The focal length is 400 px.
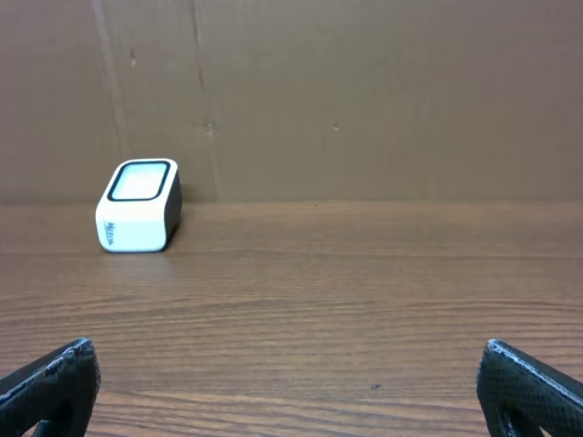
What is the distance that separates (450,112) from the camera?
58.0 cm

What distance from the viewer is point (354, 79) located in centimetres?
56.8

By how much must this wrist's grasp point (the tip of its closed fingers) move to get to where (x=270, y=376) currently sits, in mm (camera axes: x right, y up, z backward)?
(-16, -96, -228)

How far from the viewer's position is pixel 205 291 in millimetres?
431

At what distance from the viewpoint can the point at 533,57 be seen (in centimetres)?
54.3

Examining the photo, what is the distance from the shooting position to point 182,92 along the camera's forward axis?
59.1cm

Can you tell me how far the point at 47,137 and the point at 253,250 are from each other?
1.351 ft

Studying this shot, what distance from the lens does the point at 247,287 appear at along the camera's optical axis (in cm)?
43.7

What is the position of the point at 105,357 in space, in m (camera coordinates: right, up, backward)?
(-0.166, -0.124, -0.347)

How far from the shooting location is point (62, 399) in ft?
0.26

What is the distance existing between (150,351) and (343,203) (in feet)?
1.24

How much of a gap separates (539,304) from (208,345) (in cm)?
32.8

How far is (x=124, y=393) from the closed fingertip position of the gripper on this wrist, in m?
0.27

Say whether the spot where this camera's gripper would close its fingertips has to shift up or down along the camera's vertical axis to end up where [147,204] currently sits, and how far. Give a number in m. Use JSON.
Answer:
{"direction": "up", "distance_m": 0.052}

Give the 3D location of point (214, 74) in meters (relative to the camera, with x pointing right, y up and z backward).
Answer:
(-0.114, 0.212, -0.577)

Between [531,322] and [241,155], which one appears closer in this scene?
[531,322]

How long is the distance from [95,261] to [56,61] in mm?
321

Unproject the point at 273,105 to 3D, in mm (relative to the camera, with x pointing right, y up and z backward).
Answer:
(-27, 171, -591)

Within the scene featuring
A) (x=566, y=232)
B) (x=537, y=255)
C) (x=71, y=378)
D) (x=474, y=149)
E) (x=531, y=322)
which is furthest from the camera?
(x=474, y=149)

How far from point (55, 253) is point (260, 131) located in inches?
13.23

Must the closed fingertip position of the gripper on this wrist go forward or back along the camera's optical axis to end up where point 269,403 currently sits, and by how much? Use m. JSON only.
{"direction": "forward", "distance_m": 0.204}

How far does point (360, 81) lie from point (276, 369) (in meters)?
0.42

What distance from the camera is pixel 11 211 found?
0.65 meters

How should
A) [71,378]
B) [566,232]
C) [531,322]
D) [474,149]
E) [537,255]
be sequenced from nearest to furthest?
[71,378]
[531,322]
[537,255]
[566,232]
[474,149]

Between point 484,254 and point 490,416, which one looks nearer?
point 490,416

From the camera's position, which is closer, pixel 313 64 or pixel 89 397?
pixel 89 397

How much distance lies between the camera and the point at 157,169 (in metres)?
0.55
